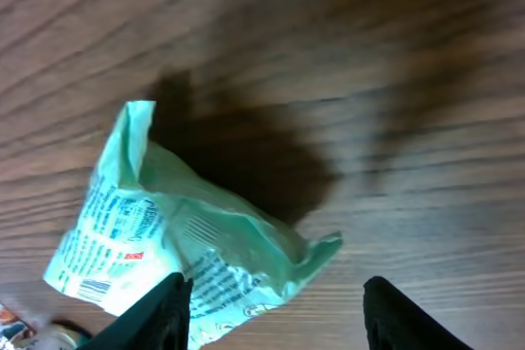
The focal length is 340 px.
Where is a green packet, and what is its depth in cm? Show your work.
Position in the image: (163, 223)
Opposite edges: (89, 185), (266, 310)
Apparent size = √((266 − 89)² + (310 − 185)²) = 217 px
Physical size ≈ 6.3 cm
Distance = focal length × physical size ÷ apparent size = 340 × 6.3 ÷ 217 = 9.9 cm
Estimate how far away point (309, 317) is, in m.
0.16
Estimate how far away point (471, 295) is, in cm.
13.0
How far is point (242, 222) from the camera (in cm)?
9.8
